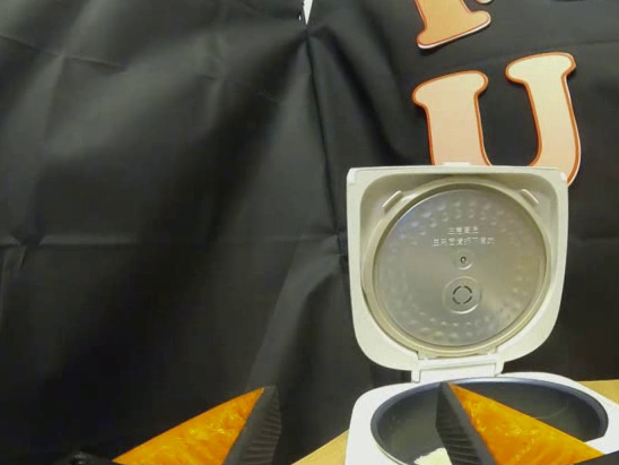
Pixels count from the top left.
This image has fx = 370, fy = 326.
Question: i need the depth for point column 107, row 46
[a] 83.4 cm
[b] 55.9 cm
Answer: b

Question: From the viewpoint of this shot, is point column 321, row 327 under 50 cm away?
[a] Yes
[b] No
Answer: b

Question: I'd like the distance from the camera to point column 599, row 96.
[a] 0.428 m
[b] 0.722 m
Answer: a

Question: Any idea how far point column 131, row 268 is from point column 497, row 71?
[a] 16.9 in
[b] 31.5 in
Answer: b

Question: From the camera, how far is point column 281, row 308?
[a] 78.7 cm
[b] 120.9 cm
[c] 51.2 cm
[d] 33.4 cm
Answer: a

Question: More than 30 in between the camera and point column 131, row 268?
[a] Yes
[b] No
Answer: b

